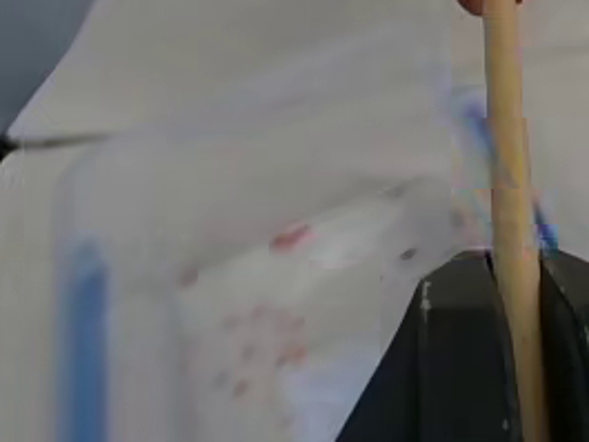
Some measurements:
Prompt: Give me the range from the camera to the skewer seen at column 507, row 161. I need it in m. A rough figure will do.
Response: 0.10

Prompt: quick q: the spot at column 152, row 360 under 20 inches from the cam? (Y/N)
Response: Y

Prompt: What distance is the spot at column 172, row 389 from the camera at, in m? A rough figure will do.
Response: 0.32

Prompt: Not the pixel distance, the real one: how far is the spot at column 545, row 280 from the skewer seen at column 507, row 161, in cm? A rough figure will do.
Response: 2

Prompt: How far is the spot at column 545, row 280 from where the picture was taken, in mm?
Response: 83

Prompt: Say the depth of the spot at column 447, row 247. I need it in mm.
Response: 315

